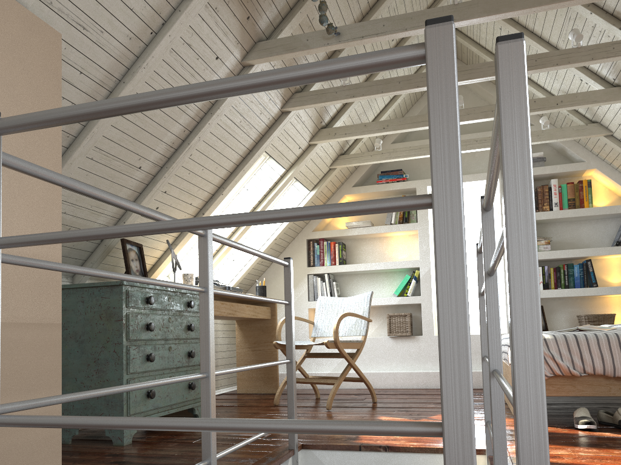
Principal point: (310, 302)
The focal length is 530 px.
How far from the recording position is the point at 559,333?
9.26ft

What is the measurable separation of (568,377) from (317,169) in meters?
2.50

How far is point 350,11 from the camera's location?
307 cm

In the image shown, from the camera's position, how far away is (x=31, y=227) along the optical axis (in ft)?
5.47

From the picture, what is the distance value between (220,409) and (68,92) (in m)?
2.20

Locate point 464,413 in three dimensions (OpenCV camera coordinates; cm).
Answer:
(16, 12, 55)

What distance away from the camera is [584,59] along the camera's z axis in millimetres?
2801

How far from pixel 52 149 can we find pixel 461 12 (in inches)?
72.5

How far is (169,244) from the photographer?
3125 millimetres

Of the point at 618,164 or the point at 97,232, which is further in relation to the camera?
the point at 618,164

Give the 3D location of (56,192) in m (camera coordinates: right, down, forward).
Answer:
(-0.85, -0.36, 1.77)

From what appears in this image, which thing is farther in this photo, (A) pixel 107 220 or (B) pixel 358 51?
(B) pixel 358 51

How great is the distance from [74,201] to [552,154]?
392cm

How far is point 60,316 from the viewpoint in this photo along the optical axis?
1.77 metres

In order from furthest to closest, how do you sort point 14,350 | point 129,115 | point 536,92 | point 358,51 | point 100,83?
point 536,92 → point 358,51 → point 129,115 → point 100,83 → point 14,350

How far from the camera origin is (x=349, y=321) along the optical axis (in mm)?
3889

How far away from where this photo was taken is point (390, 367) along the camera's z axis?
4728mm

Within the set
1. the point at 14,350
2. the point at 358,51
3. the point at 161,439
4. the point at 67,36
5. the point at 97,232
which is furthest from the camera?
the point at 358,51

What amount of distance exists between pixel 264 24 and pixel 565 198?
9.88 feet

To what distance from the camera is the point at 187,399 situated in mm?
3003

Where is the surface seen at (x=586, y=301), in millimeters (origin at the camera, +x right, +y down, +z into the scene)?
(2328, -4, 4495)

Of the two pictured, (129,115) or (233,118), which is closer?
(129,115)

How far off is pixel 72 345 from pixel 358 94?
2101mm
